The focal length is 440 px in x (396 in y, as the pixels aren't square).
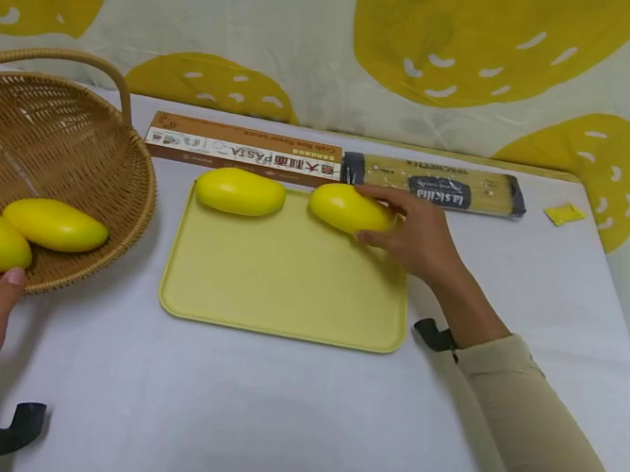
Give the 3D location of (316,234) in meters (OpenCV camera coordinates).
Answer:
(0.001, -0.003, 0.596)

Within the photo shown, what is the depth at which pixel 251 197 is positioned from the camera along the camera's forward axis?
570 millimetres

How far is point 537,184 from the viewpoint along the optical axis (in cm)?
75.2

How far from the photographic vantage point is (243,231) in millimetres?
571

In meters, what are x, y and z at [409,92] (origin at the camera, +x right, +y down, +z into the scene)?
(0.132, -0.223, 0.618)

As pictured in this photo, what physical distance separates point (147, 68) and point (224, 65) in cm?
11.9

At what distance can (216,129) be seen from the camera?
24.07 inches

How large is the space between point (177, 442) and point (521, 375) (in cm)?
34.3

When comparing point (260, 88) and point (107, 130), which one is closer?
point (107, 130)

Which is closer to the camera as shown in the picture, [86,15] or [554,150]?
[86,15]

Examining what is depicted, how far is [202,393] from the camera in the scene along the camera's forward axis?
0.480 metres

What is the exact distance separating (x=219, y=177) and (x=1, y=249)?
0.861ft

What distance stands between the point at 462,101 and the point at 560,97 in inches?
4.92

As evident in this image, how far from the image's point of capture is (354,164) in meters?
0.640

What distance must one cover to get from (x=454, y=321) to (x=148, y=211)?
1.163 feet

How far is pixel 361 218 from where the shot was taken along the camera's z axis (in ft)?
1.949

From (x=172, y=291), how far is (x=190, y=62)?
348 mm

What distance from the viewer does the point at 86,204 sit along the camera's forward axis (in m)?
0.542

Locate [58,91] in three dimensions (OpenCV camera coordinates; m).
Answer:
(-0.319, -0.199, 0.502)

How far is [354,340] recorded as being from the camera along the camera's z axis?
0.552 meters

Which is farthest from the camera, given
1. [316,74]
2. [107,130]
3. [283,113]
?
[283,113]

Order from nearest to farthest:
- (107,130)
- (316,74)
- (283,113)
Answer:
(107,130) → (316,74) → (283,113)
